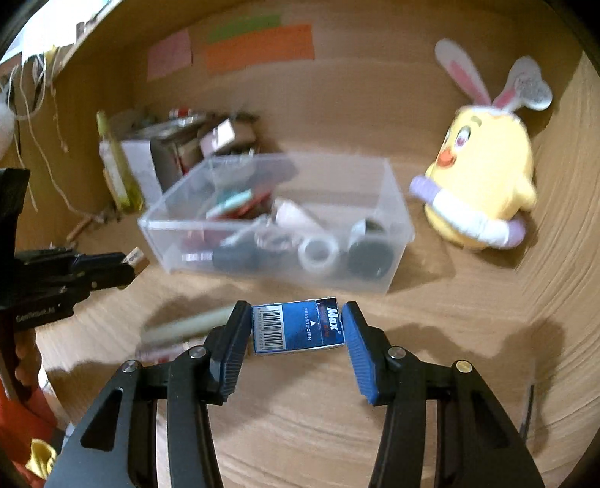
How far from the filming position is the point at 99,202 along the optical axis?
0.39 metres

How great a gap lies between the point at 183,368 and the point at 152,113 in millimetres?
586

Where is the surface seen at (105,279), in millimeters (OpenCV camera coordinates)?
(-149, 26, 132)

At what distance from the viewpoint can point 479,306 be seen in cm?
18.5

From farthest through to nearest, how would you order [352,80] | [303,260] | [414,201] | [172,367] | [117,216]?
[117,216]
[414,201]
[352,80]
[303,260]
[172,367]

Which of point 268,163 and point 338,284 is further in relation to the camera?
point 268,163

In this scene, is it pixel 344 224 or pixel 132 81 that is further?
pixel 132 81

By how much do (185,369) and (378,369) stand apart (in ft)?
0.21

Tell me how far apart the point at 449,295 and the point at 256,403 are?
205 millimetres

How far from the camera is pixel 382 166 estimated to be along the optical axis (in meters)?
0.28

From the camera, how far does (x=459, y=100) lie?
23.3 centimetres

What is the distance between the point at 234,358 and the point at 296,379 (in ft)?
0.33

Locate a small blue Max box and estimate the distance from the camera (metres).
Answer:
[297,329], 0.113 metres

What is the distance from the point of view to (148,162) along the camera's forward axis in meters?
0.31

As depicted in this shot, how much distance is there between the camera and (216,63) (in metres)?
0.31

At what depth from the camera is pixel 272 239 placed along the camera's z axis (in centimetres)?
18.8

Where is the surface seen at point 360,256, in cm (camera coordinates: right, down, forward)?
(4.9, 1.0, 18.4)

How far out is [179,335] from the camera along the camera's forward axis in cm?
17.9
